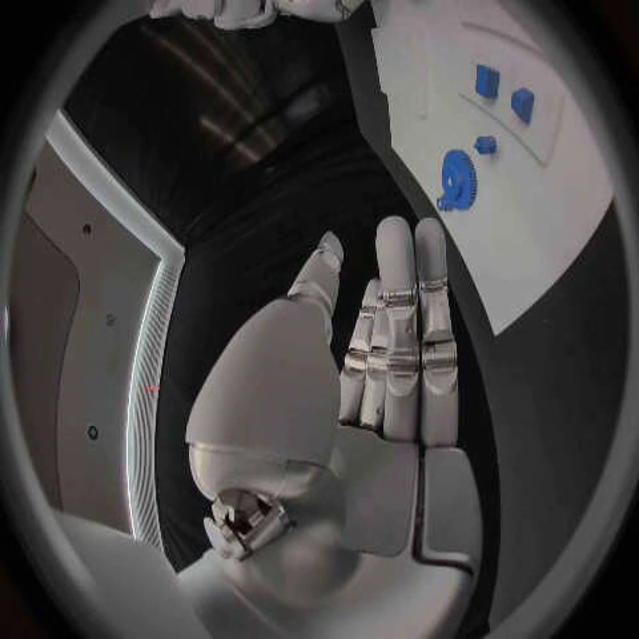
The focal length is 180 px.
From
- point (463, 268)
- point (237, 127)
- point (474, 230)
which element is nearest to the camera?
point (474, 230)

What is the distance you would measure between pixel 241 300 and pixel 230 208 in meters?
0.734

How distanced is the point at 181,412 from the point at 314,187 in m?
1.501

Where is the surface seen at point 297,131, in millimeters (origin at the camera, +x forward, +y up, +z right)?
(923, 968, -165)

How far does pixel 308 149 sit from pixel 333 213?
49.3 cm

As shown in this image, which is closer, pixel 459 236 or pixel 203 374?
pixel 459 236

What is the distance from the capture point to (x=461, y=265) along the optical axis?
0.235 m

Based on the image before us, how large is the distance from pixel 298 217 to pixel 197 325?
902 millimetres

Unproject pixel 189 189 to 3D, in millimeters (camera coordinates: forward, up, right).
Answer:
(1035, 797, -1020)

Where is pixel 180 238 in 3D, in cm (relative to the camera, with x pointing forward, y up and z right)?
(133.0, 60.6, -133.3)

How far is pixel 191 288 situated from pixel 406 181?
1533 mm

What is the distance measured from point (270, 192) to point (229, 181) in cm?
33.4

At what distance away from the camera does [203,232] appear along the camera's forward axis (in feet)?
4.467

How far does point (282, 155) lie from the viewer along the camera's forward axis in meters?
1.035

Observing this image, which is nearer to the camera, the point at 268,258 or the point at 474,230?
the point at 474,230

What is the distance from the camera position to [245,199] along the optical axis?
1234 millimetres

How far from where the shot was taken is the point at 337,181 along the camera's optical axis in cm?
96.9

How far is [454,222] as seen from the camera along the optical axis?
20.4 cm

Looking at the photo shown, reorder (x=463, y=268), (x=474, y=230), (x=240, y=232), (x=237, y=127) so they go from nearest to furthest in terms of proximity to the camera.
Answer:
(x=474, y=230), (x=463, y=268), (x=237, y=127), (x=240, y=232)

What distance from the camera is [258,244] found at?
1.063 m

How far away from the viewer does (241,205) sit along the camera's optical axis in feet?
4.066

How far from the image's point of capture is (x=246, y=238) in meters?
1.113
